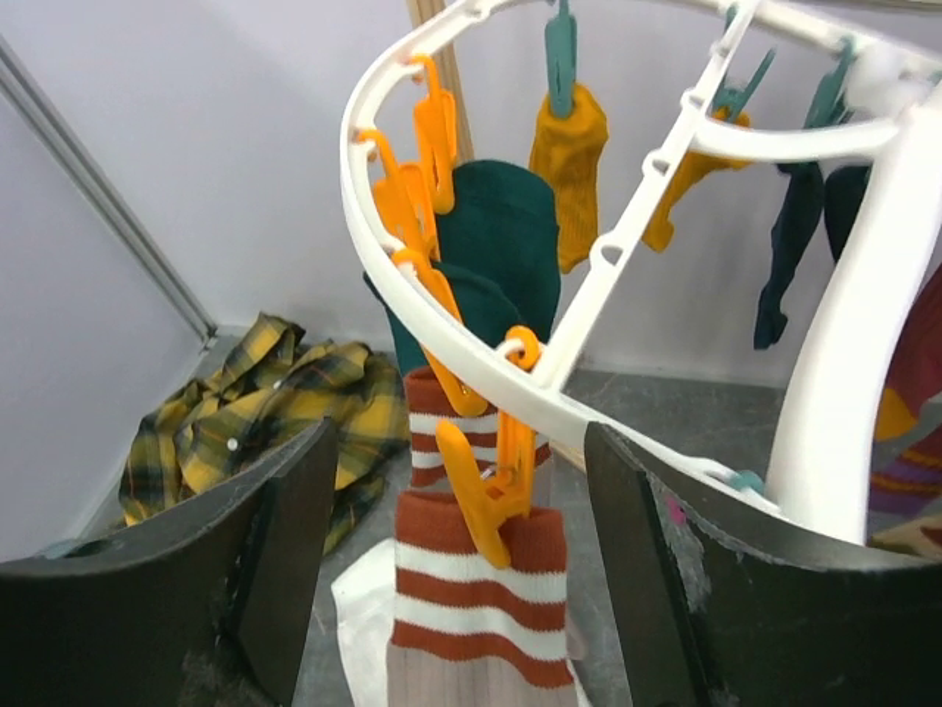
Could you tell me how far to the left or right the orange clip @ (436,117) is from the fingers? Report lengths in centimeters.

1.2 centimeters to the left, more or less.

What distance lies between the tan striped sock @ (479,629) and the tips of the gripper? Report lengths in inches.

The tan striped sock @ (479,629) is 4.8 inches away.

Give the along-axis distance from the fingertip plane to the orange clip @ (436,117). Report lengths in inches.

7.1 inches in the pointing direction.

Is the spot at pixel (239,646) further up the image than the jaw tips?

No.

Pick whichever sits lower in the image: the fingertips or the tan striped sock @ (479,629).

The tan striped sock @ (479,629) is lower in the image.

